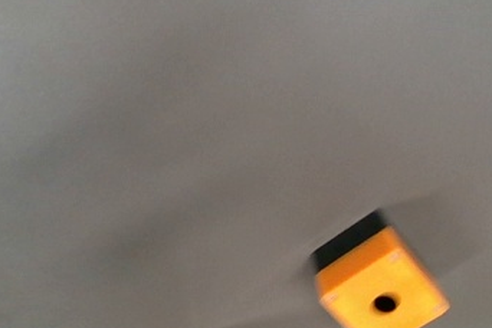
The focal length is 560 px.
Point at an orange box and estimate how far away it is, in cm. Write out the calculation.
Pixel: (376, 288)
Edge pixels: (333, 315), (414, 257)
Span in pixels = √((414 - 333)² + (315 - 257)²) = 100 px
True span ≈ 7.8 cm
Distance from the camera = focal length × true span / span in pixels = 560 × 7.8 / 100 = 43.7 cm
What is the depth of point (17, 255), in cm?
48.3
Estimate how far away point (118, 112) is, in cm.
42.6
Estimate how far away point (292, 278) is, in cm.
50.2
